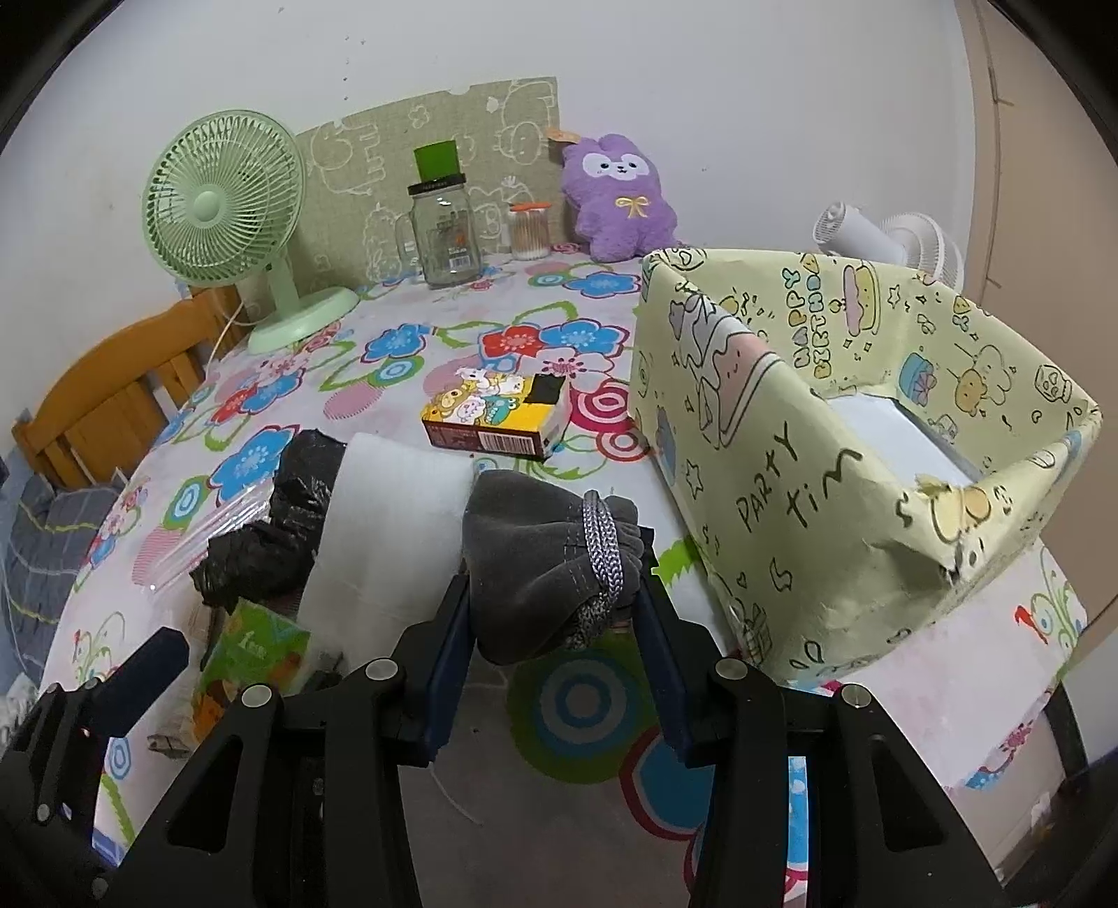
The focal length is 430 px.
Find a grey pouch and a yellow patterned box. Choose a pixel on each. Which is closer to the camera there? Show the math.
Grey pouch: pixel (537, 591), depth ≈ 10.9 cm
Yellow patterned box: pixel (495, 411), depth ≈ 22.1 cm
Depths: 10.9 < 22.1
Closer: grey pouch
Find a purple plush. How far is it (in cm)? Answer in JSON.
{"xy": [611, 181], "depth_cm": 45.1}
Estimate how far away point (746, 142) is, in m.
0.502
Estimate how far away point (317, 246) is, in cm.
52.1
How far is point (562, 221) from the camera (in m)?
0.577
